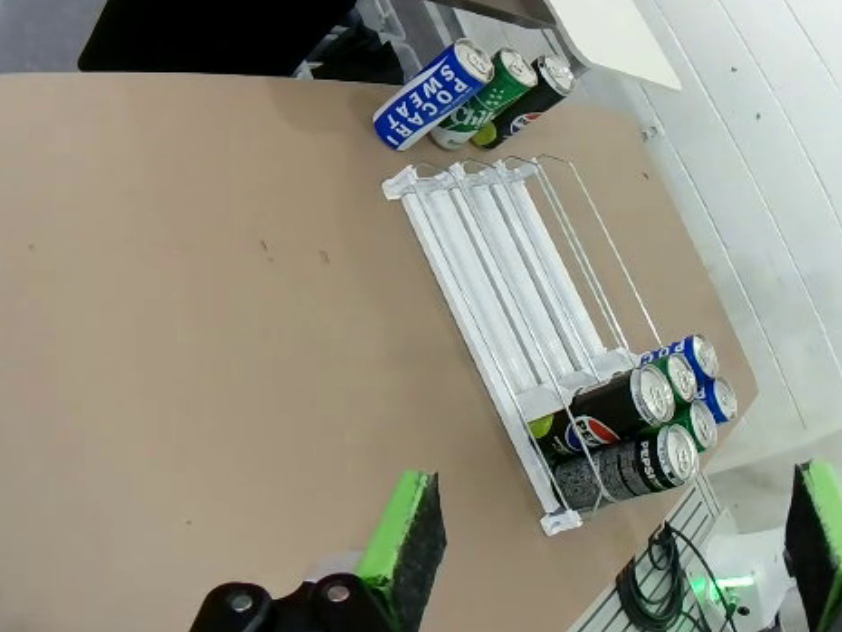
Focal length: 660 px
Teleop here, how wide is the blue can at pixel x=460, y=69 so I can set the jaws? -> ~5.1 cm
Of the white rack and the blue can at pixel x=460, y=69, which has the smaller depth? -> the blue can
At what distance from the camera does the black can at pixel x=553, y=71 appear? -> ~71.0 cm
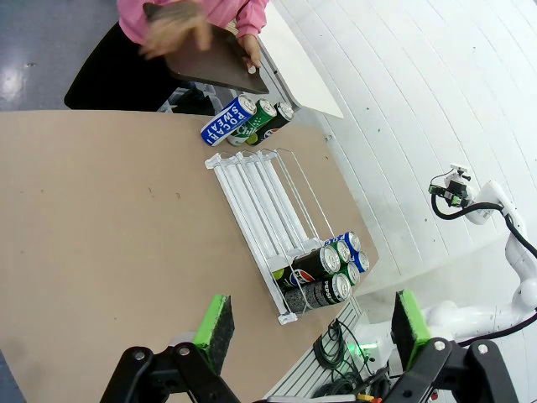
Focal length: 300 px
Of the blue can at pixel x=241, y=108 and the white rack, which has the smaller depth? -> the blue can
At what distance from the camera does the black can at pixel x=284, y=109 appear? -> ~71.1 cm
